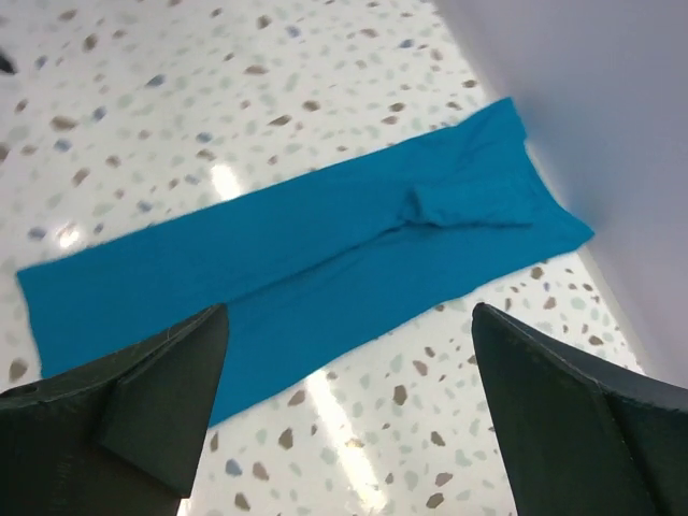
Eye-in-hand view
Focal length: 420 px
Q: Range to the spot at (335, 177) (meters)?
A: Roughly 0.502 m.
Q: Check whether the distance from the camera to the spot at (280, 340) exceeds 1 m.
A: nope
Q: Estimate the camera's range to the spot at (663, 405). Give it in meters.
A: That's 0.066 m.
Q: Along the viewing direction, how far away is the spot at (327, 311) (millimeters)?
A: 460 mm or so.
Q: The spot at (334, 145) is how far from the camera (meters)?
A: 0.515 m, roughly.
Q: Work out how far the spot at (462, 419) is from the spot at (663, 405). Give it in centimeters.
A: Approximately 43.2 cm.
